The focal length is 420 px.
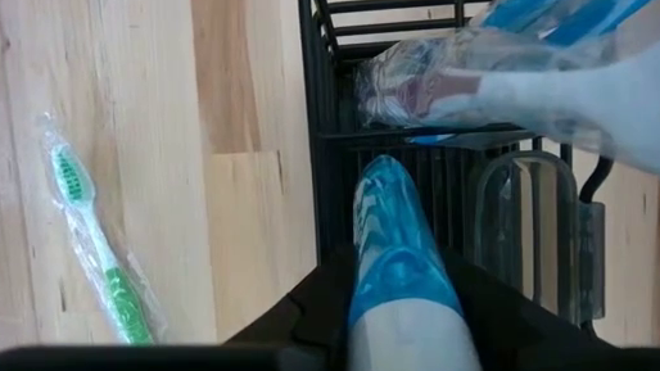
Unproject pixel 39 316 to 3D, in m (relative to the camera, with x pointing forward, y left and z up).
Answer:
(0.226, 0.153, -0.069)

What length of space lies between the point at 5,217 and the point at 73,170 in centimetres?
5.4

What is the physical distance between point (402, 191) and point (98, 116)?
174 millimetres

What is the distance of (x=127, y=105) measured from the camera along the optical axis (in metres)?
0.21

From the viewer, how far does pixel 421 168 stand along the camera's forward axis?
179 millimetres

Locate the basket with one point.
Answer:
(326, 138)

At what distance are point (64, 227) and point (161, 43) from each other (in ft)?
0.35

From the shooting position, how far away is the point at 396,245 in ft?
0.28

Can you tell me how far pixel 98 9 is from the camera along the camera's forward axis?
0.21 meters

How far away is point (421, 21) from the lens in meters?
0.18

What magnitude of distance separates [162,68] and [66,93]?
0.170 ft

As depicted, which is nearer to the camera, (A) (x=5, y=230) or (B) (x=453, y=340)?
(B) (x=453, y=340)

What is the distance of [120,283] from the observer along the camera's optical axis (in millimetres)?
217

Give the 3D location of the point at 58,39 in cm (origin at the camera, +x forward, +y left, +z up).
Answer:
(21.3, 13.4, 7.2)

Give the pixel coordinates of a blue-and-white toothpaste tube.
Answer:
[394, 277]

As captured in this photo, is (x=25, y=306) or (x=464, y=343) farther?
(x=25, y=306)

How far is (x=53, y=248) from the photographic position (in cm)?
22.2

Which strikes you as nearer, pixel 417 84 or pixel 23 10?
pixel 417 84

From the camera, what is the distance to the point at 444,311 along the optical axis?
68 mm
